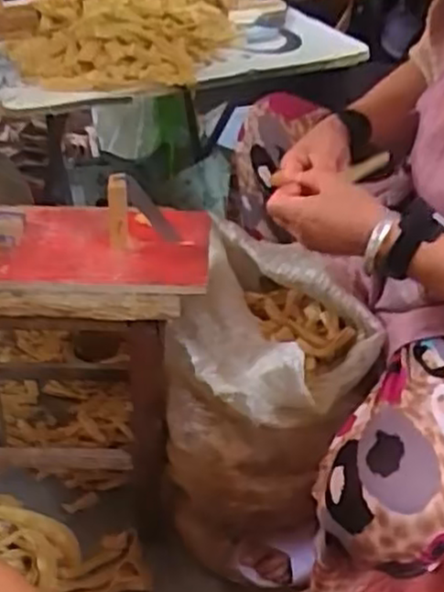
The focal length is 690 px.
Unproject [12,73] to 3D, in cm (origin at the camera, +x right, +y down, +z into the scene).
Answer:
(-31.4, -31.6, 107.5)

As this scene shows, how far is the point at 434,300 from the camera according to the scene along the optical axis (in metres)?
0.798

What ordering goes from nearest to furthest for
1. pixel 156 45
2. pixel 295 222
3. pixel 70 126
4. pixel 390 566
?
1. pixel 390 566
2. pixel 295 222
3. pixel 156 45
4. pixel 70 126

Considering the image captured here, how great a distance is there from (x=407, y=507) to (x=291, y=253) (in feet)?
1.463

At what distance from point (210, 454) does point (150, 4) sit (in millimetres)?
758

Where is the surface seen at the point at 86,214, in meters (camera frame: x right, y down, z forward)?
(-0.164, -0.091, 0.842)

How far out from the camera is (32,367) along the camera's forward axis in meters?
0.995

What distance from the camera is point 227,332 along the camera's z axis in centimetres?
85.5

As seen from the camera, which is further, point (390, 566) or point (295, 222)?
point (295, 222)

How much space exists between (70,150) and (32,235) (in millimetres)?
851

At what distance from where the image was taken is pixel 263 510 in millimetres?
811

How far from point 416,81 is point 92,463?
1.983 feet

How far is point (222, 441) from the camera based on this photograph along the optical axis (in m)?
0.795

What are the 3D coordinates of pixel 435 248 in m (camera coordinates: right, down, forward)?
(0.189, -0.034, 0.677)

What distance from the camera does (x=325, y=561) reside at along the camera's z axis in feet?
1.973

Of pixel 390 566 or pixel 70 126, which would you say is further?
pixel 70 126

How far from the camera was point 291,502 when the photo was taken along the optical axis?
811 millimetres

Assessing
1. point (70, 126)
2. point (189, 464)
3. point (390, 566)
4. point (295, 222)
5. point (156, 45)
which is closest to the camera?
point (390, 566)

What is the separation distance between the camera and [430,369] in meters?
0.685

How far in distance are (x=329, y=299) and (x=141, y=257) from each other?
248mm

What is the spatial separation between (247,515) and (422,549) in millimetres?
310

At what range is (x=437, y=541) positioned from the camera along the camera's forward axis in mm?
552
